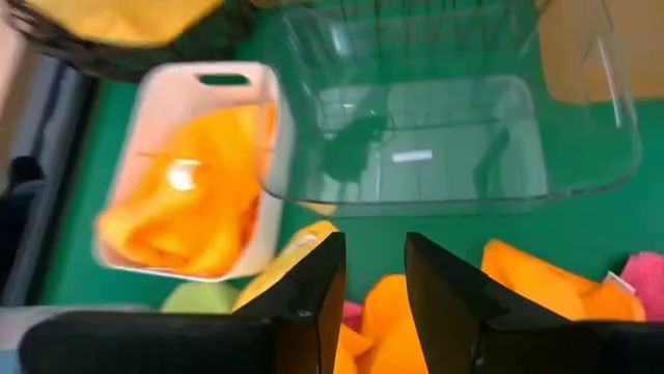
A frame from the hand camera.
dist pixel [133, 185] to the white tub @ [192, 170] (centimeters): 7.8
estimated depth of the white tub @ [192, 170] (centimeters): 27.2
farther from lens, pixel [133, 185] or pixel [26, 211]: pixel [26, 211]
distance from camera to pixel [154, 58] (centimeters): 32.3
pixel [211, 82] camera range (centimeters): 35.9
range to pixel [384, 167] (centimeters): 35.1
pixel [133, 67] depth from viewpoint (centimeters): 32.9
pixel [29, 298] depth estimate (centimeters): 36.1
